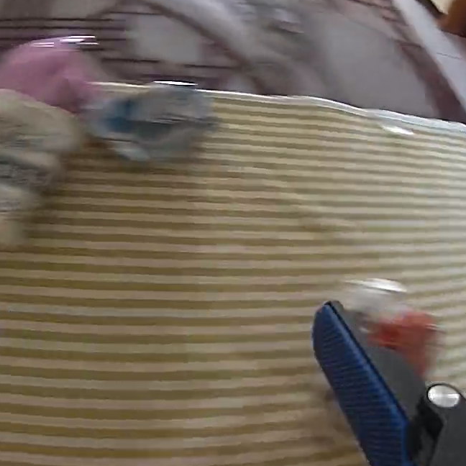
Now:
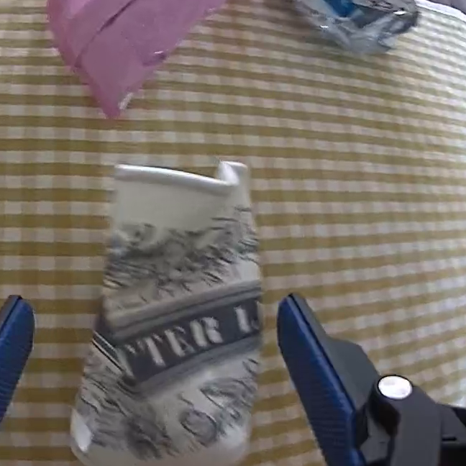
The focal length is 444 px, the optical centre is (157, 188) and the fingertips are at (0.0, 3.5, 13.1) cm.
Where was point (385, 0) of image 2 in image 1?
[171, 113]
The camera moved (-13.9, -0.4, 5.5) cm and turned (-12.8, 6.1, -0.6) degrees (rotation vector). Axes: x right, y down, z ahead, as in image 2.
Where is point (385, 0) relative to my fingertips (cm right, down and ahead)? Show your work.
In image 1: (171, 113)
Lens distortion: too large to triangulate
Depth ≈ 20.3 cm
Right of the camera ≈ 12.5 cm
Down from the camera ≈ -10.3 cm
From the fingertips = (right, down, depth) - fingertips = (12.5, -10.3, 20.3) - (0.0, 3.5, 13.1) = (12.5, -13.8, 7.2) cm
Between the fingers? no
